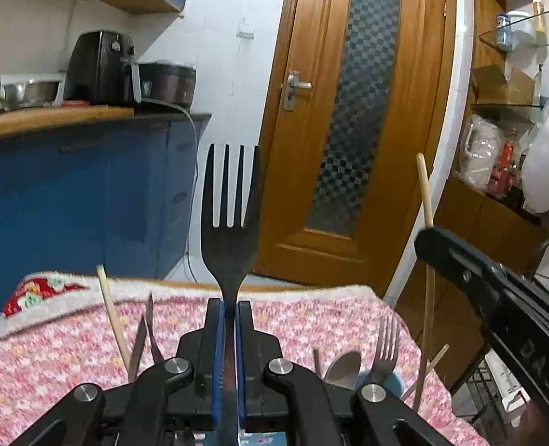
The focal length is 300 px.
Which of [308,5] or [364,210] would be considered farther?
[364,210]

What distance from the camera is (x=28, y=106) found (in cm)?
58.7

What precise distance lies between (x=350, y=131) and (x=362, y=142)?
7.3 cm

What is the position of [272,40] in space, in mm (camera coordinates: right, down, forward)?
(19, -861, 1217)

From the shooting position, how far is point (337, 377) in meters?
0.174

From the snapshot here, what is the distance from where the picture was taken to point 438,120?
1.253 meters

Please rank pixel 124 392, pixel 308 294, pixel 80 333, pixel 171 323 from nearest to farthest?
pixel 124 392, pixel 80 333, pixel 171 323, pixel 308 294

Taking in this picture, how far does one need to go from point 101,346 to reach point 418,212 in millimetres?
1502

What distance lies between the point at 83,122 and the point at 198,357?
0.634 metres

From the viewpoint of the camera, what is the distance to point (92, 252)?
699 mm

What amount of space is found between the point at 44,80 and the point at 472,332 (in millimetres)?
1595

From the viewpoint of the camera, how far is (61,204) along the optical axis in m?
0.535

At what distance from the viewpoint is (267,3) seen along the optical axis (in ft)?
3.760

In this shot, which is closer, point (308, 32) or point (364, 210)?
point (308, 32)

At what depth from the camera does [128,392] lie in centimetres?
6.6

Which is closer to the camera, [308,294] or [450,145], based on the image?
[308,294]

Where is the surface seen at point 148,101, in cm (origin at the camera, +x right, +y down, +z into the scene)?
(-50.0, -50.6, 106.9)

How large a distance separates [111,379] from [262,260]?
51.96 inches

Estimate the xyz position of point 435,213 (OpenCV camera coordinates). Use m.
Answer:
(0.789, -0.052, 1.299)

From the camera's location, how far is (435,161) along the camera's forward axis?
1325mm

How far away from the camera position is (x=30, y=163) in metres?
0.409

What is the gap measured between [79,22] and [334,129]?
1248 millimetres

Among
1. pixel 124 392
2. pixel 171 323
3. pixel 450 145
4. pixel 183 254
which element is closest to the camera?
pixel 124 392
